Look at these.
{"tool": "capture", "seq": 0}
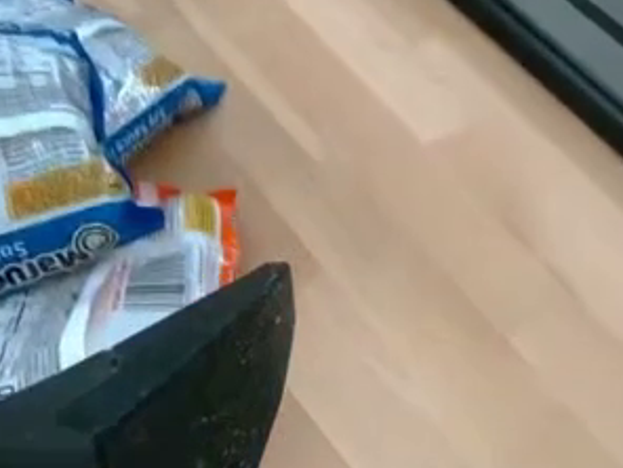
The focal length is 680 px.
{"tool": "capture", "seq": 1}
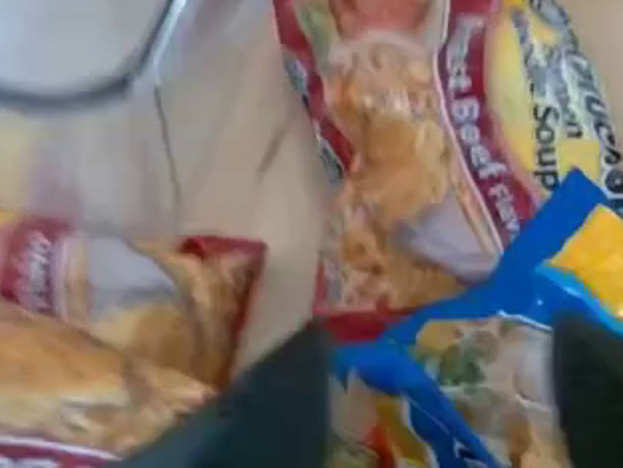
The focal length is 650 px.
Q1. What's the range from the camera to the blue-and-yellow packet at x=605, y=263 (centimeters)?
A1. 16 centimeters

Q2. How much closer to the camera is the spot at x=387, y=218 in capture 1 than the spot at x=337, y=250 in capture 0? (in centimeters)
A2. 15 centimeters

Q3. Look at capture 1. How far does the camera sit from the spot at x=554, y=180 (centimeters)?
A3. 18 centimeters

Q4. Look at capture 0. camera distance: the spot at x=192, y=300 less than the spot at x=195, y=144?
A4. yes

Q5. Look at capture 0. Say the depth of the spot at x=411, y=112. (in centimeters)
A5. 39 centimeters

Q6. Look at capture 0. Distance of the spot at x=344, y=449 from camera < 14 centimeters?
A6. no

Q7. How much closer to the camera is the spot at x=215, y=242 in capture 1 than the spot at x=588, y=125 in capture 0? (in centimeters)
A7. 20 centimeters

